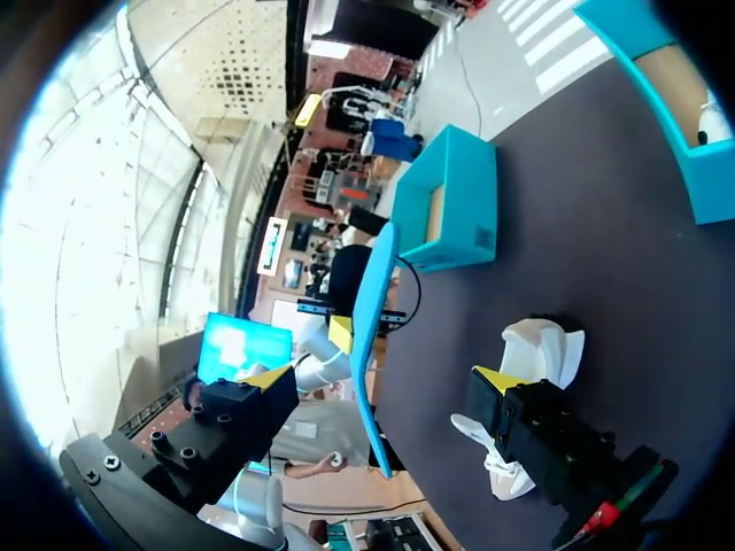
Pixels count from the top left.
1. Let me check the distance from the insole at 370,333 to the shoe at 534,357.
About 0.211 m
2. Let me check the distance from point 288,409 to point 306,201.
About 7.321 m
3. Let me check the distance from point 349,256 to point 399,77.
About 6.498 m
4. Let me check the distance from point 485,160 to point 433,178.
About 0.257 m
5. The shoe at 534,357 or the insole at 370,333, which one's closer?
The insole
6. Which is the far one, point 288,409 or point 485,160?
Point 485,160
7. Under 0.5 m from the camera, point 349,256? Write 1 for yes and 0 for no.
1
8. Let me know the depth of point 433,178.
About 0.713 m
